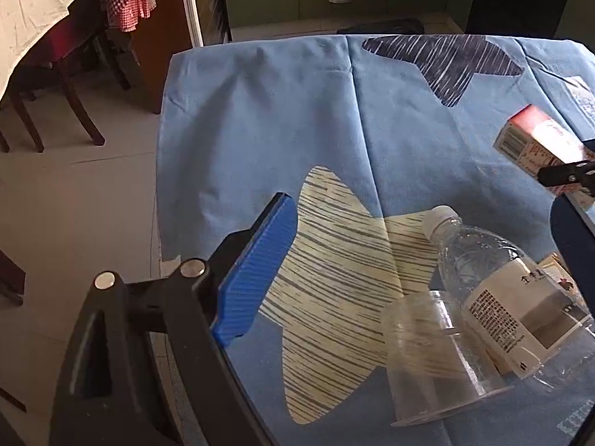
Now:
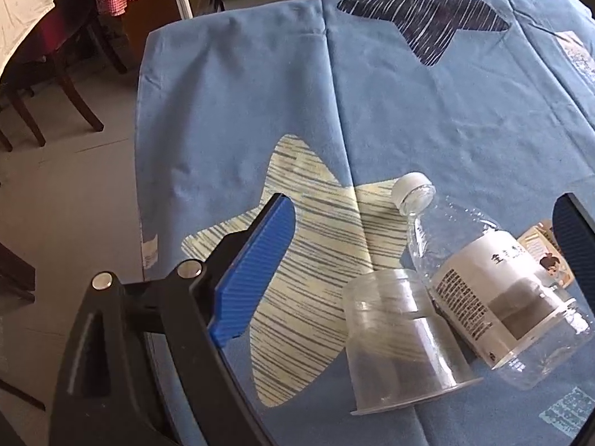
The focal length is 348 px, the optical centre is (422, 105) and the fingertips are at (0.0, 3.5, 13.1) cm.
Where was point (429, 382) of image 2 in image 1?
[468, 389]
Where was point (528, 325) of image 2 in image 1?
[555, 336]
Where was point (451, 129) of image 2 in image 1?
[472, 167]
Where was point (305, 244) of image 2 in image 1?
[338, 269]
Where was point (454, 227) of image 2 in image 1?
[483, 253]
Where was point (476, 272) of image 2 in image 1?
[508, 291]
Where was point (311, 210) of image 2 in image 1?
[343, 238]
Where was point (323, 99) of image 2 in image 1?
[351, 134]
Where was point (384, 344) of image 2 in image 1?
[420, 362]
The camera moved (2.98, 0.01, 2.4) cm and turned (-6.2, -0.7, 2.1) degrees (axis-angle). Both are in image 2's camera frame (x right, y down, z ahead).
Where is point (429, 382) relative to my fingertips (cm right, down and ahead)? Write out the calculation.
Same point in image 1: (468, 389)
Lens distortion: too large to triangulate
Estimated depth ~ 12.5 cm
Right of the camera ~ 0.3 cm
Down from the camera ~ 13.0 cm
Offset = (right, down, depth) - fingertips = (0.3, 13.0, 12.5) - (0.0, 3.5, 13.1) = (0.3, 9.5, -0.6) cm
Would closing now pinch that exact spot? no
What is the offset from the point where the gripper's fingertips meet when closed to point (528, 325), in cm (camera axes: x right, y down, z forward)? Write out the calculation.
Same point in image 1: (555, 336)
Lens distortion: too large to triangulate
Estimated depth ~ 14.6 cm
Right of the camera ~ 5.4 cm
Down from the camera ~ 11.3 cm
Offset = (right, down, depth) - fingertips = (5.4, 11.3, 14.6) - (0.0, 3.5, 13.1) = (5.4, 7.8, 1.5) cm
Would closing now pinch that exact spot? no
